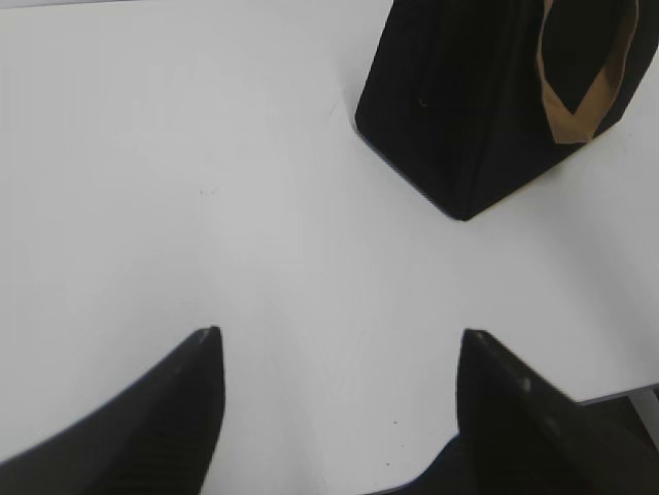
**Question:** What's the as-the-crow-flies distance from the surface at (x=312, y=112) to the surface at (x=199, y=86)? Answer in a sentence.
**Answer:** The surface at (x=312, y=112) and the surface at (x=199, y=86) sit about 12.3 cm from each other.

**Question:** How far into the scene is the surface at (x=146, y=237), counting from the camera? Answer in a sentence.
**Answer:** In this image, the depth of the surface at (x=146, y=237) is roughly 41.3 cm.

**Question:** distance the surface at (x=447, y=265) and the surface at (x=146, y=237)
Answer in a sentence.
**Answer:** Measured in 3D, the distance from the surface at (x=447, y=265) to the surface at (x=146, y=237) is 24.6 cm.

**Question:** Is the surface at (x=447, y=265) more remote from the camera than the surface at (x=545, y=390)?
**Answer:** yes

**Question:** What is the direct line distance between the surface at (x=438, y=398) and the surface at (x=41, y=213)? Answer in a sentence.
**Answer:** The actual distance between the surface at (x=438, y=398) and the surface at (x=41, y=213) is close to 34.5 cm.

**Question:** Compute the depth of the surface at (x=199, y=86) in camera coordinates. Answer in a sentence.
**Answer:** The scene depth at the surface at (x=199, y=86) is 53.0 cm.

